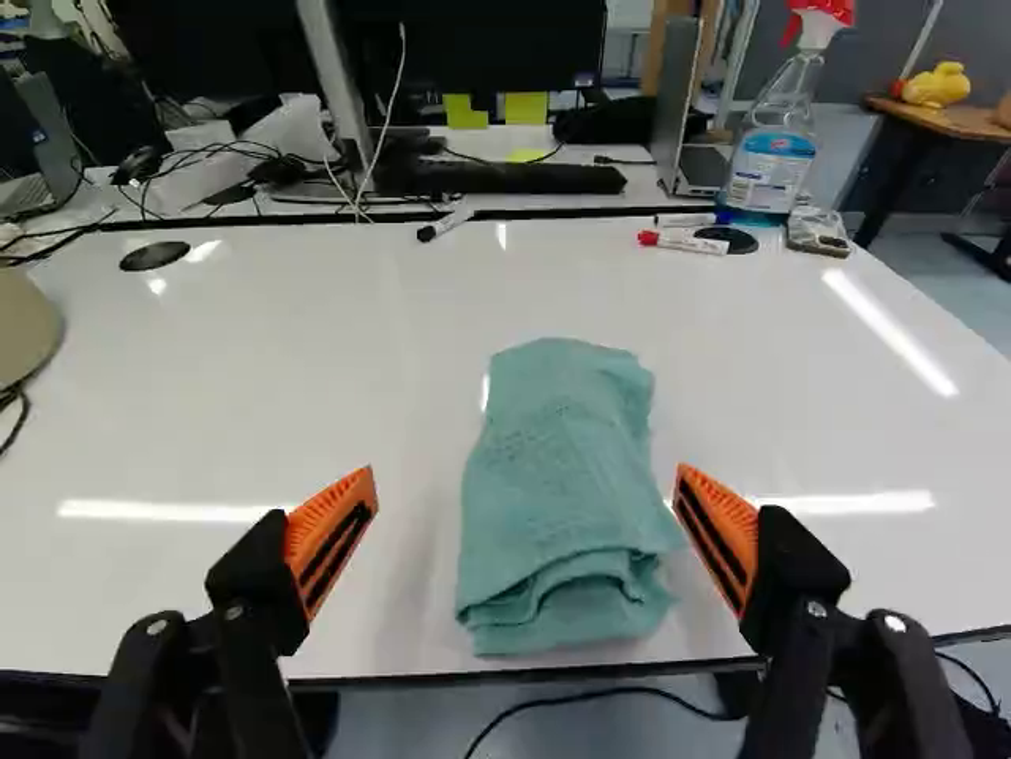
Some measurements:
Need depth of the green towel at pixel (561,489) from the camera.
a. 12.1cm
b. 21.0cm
b
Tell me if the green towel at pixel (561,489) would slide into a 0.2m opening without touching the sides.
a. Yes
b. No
a
